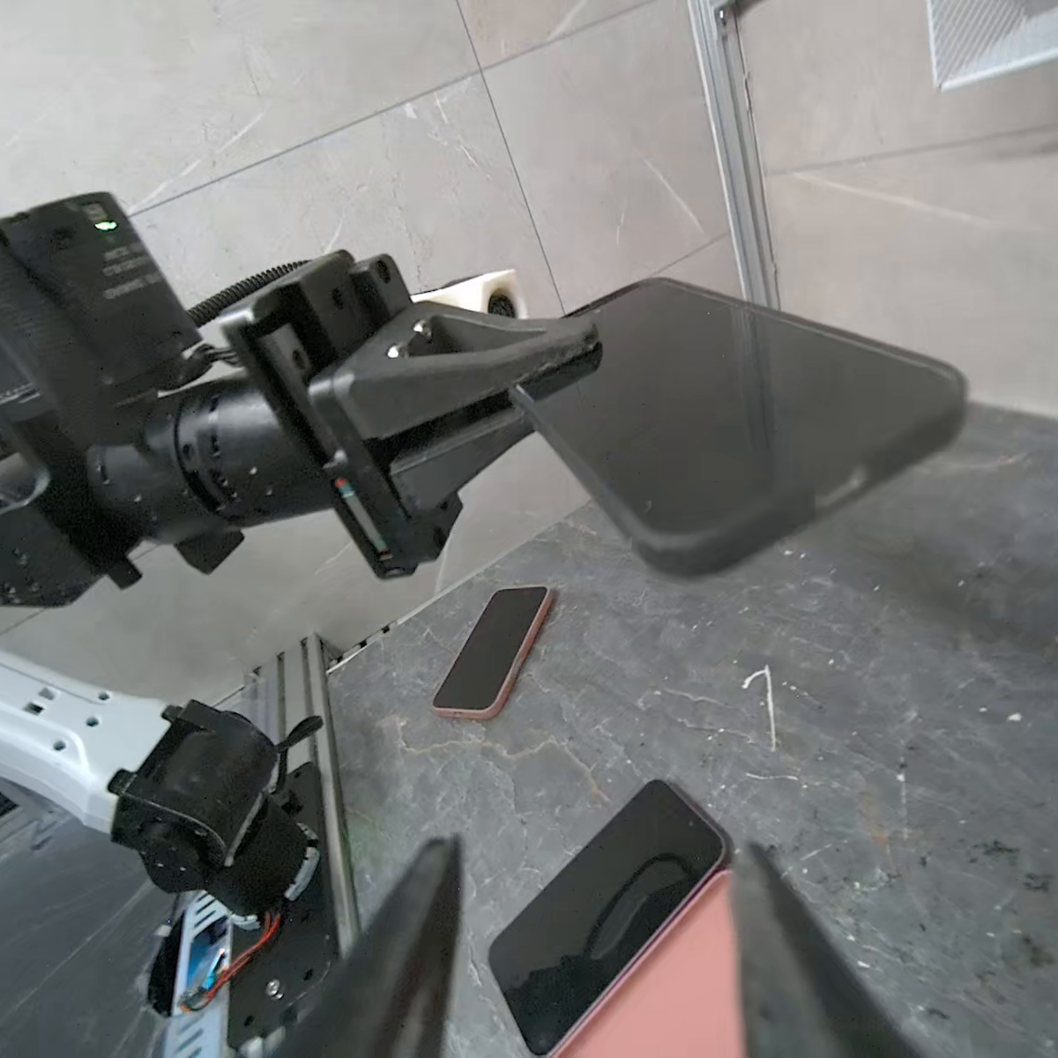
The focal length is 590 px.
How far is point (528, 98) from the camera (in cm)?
63.9
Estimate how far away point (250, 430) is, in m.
0.204
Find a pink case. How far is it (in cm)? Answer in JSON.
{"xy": [669, 1011], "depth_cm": 30.5}
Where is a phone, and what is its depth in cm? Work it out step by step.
Pixel: (645, 865)
Endpoints: (556, 876), (640, 954)
Size in the image = √((640 - 556)² + (954 - 876)²) = 115 px
True size ≈ 6.7 cm
Distance from the camera = focal length · true size / size in the image = 590 · 6.7 / 115 = 34.4 cm
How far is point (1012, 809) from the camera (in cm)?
32.2
